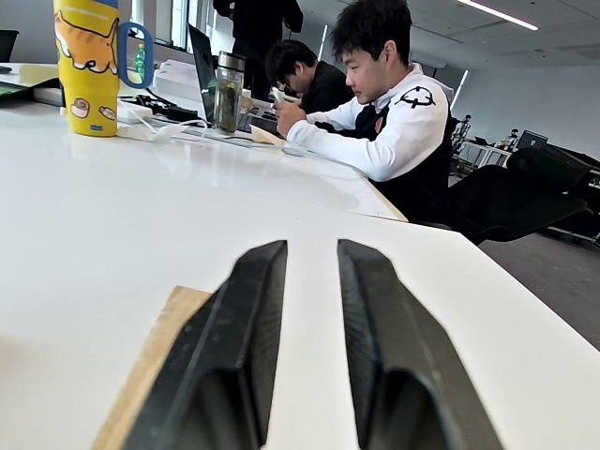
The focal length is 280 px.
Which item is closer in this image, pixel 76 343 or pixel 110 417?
pixel 110 417

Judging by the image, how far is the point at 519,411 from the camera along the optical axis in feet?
0.584

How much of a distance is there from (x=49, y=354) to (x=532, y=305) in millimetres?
405

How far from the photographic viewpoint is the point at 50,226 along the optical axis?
23.1 cm

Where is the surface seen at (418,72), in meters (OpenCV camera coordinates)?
(0.341, -0.500, 0.866)

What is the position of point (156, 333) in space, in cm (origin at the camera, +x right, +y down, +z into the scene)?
(-7.6, 4.8, 14.4)

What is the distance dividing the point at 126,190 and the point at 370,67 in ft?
2.583

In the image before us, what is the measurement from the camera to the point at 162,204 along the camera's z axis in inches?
12.29

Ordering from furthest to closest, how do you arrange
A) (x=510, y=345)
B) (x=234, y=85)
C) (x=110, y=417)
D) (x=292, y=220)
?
(x=234, y=85)
(x=292, y=220)
(x=510, y=345)
(x=110, y=417)

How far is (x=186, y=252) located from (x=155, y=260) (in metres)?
0.025

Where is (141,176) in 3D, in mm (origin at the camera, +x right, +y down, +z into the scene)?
(-211, -78, 365)

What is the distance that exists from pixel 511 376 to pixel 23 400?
281 mm

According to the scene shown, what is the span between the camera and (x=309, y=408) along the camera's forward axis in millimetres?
149

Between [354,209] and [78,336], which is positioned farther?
[354,209]

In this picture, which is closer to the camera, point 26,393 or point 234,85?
point 26,393

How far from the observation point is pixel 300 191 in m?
0.472

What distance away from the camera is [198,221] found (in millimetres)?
297

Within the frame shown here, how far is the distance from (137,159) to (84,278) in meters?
0.288

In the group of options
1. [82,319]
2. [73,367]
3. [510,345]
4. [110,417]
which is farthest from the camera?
[510,345]

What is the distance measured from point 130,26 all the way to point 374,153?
1.736ft

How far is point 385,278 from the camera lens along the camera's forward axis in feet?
0.229

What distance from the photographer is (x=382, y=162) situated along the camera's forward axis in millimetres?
696

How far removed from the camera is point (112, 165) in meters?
0.378
